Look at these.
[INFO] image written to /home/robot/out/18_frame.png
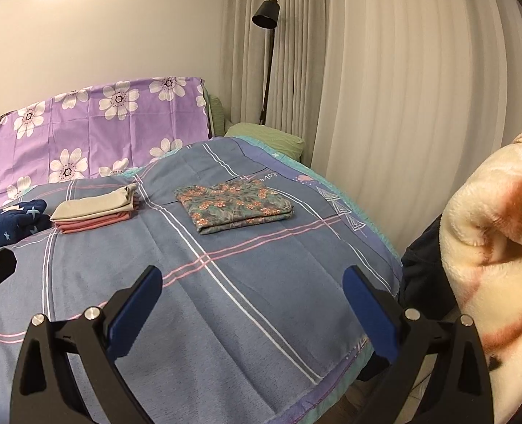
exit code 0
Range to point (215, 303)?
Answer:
31.0 cm, roughly.
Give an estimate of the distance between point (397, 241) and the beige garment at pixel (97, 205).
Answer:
Estimated: 101.4 cm.
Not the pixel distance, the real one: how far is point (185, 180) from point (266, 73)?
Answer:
Straight line: 81.5 cm.
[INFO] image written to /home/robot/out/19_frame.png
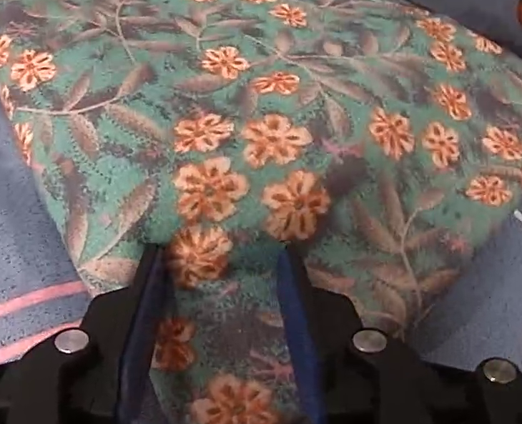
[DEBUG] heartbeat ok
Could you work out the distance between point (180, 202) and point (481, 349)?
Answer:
Looks like 11.5 cm.
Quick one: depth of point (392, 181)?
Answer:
Maybe 13.9 cm.
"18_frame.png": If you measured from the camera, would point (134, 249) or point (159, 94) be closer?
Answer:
Point (134, 249), it seems.
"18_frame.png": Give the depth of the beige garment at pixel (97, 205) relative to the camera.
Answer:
Somewhere near 43.1 cm.
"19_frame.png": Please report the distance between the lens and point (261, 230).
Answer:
12.1 cm.
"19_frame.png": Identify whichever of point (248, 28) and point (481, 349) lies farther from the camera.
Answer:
I think point (248, 28).
